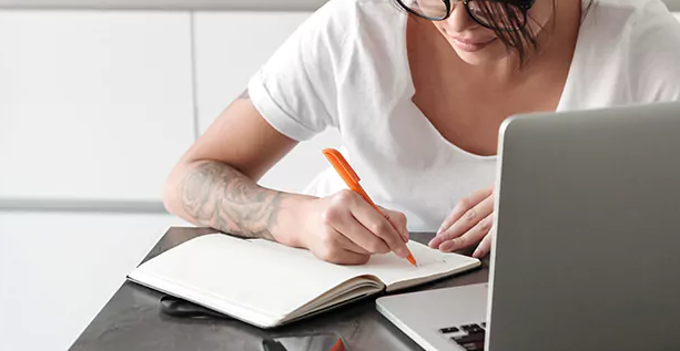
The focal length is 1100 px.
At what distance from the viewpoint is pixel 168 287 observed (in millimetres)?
1032

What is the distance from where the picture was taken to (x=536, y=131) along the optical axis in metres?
0.75

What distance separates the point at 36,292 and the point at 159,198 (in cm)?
32

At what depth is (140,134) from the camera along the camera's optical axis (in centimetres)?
211

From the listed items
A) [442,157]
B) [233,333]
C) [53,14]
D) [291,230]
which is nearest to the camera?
[233,333]

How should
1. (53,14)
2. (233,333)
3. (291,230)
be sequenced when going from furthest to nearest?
(53,14)
(291,230)
(233,333)

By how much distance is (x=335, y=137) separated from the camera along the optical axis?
6.86ft

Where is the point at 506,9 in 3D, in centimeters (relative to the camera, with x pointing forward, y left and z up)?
(115, -17, 17)

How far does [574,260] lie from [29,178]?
1552 mm

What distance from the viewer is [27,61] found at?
6.76 ft

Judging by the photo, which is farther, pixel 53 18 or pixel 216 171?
pixel 53 18

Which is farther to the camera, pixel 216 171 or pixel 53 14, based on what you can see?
pixel 53 14

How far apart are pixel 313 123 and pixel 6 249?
3.23ft

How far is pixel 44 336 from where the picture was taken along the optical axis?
7.31ft

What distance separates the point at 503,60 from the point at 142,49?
0.85 m

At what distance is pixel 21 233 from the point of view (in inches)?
85.3

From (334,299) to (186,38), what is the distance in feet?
3.71

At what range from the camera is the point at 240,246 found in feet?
3.79

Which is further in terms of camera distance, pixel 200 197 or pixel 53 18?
pixel 53 18

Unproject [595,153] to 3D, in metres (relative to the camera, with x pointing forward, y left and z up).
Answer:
(0.77, -0.18, 0.02)

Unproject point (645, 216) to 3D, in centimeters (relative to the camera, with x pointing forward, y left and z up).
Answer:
(80, -22, -3)

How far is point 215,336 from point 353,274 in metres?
0.17

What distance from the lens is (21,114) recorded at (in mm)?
2101
